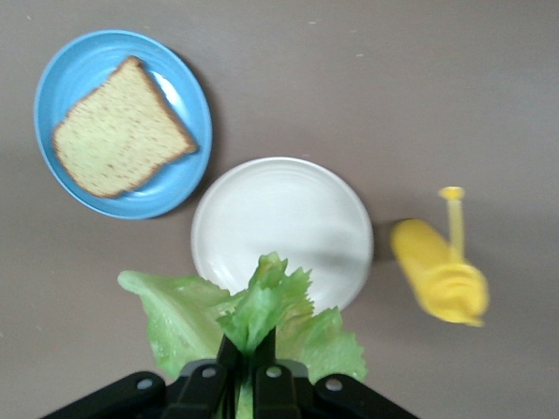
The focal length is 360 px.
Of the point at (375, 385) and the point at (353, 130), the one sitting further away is the point at (375, 385).
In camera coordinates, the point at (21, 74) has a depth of 41.7 cm.
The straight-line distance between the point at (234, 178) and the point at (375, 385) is 31.8 cm.
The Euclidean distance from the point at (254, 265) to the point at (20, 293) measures 33.1 cm.
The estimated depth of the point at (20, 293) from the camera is 48.4 cm.
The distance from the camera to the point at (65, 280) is 47.2 cm.
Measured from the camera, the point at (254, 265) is 42.9 cm away.
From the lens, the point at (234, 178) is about 39.4 cm away.
